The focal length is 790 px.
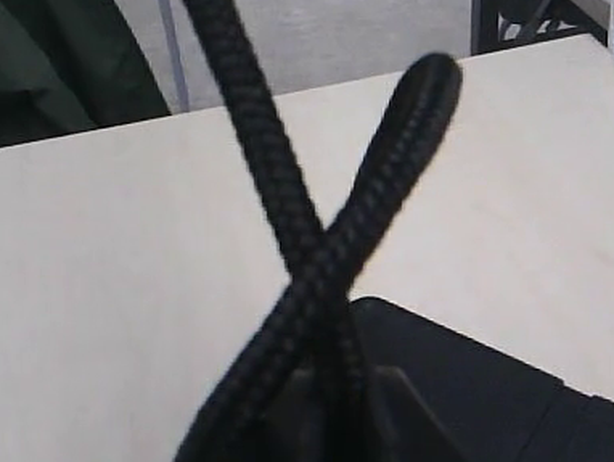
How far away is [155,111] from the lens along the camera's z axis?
0.87 metres

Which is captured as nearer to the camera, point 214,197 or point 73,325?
point 73,325

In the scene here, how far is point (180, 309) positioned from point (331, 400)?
355mm

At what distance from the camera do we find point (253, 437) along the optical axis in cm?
9.3

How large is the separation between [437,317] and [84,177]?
270mm

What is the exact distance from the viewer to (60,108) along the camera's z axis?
793mm

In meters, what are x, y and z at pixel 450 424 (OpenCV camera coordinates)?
(0.056, 0.076, 0.309)

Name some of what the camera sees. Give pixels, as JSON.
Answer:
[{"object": "cord", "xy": [290, 234]}]

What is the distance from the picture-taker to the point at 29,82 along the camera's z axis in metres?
0.78

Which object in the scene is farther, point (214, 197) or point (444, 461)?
point (214, 197)

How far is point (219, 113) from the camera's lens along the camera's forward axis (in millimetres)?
603

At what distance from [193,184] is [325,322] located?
17.42 inches

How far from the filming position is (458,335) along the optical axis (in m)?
0.34

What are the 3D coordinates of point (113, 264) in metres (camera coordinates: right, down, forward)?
(-0.118, 0.021, 0.485)

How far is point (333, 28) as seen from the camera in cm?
228.4

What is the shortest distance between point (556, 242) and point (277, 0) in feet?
6.88

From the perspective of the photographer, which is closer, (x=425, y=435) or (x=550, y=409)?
(x=425, y=435)

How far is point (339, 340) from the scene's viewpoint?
10.9cm
